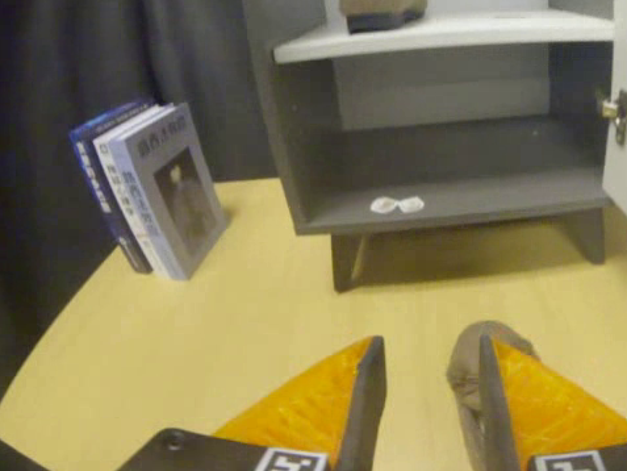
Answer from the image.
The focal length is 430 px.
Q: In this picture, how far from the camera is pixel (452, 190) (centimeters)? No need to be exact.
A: 47 centimeters
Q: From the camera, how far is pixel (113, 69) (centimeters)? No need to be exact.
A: 81 centimeters
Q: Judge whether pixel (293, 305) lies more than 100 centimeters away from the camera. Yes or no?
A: No
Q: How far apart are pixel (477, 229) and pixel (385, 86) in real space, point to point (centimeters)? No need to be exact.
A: 30 centimeters
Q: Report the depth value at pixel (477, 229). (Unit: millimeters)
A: 592 millimeters
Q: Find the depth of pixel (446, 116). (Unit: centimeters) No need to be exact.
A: 65 centimeters
